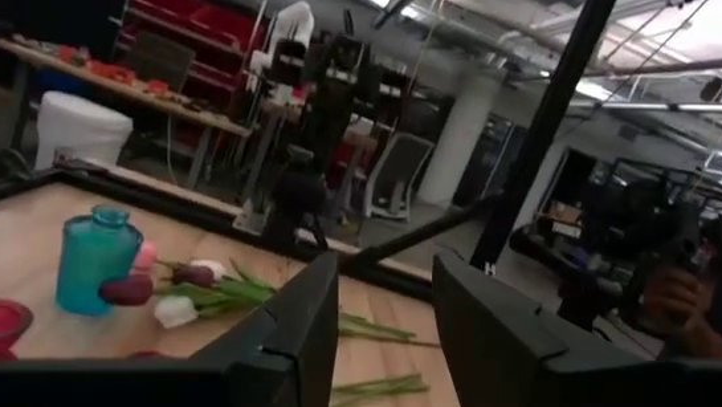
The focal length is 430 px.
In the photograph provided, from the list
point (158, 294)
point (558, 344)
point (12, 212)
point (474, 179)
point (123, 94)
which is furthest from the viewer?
point (474, 179)

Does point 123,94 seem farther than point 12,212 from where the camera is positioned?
Yes

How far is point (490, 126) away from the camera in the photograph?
5411 millimetres

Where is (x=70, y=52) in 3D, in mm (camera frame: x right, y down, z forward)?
(-1789, -931, 2562)

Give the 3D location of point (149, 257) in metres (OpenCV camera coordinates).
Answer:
(-0.265, 0.068, 0.527)

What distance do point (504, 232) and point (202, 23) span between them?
347.1 centimetres

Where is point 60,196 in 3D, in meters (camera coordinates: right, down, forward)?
(-0.456, -0.010, 0.632)

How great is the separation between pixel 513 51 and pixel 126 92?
172.25 inches

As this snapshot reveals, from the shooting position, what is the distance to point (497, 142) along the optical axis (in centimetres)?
542.5

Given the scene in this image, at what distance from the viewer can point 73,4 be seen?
11.492ft

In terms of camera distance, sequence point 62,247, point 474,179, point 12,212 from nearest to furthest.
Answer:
1. point 62,247
2. point 12,212
3. point 474,179

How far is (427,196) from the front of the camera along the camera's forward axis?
18.128 ft

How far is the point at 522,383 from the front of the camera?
0.064 meters

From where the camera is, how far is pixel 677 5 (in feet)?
11.564

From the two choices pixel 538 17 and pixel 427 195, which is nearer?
pixel 538 17

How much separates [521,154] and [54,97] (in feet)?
8.244

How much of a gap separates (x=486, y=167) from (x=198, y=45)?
3.647 metres

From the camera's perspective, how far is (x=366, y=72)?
564 millimetres

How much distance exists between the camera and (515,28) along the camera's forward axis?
15.398ft

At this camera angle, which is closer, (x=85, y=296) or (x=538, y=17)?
(x=85, y=296)

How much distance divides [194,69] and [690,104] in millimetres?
4947

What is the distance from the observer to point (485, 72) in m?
5.341

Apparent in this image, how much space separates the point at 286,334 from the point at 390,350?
1.792 ft
